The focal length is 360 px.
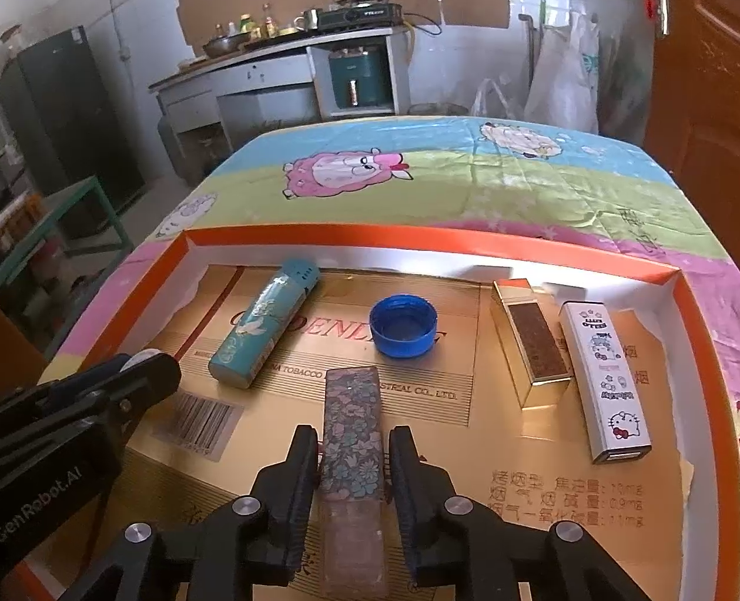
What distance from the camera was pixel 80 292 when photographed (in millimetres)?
1233

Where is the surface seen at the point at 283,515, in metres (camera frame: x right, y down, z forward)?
(-0.019, 0.047, 0.069)

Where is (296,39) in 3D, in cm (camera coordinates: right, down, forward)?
(-27.9, -107.4, 117.6)

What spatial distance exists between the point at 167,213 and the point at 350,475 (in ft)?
7.168

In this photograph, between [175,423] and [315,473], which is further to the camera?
[175,423]

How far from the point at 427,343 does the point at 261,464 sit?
85 mm

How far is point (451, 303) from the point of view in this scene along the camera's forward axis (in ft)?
0.589

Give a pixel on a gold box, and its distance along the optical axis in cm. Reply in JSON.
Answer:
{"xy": [531, 346], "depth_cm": 13.3}

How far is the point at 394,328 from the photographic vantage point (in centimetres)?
16.5

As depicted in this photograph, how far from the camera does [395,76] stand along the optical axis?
49.29 inches

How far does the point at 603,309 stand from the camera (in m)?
0.151

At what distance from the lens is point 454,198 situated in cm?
25.9

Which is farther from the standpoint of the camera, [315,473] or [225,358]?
[225,358]

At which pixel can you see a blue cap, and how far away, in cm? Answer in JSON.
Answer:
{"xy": [402, 325], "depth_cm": 16.5}

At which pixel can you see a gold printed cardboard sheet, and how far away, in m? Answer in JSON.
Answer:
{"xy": [539, 469], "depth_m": 0.113}

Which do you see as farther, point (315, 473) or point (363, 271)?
point (363, 271)

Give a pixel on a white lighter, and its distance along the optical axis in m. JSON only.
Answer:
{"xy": [605, 381], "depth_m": 0.123}

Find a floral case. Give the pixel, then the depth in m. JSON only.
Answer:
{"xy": [351, 440], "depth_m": 0.109}

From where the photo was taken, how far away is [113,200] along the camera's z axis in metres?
1.997

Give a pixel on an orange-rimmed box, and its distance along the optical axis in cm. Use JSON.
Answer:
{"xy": [422, 234], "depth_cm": 17.9}

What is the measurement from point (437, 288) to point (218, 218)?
8.07 inches

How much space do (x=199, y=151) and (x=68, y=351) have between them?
6.116 feet

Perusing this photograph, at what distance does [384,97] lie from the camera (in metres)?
1.401
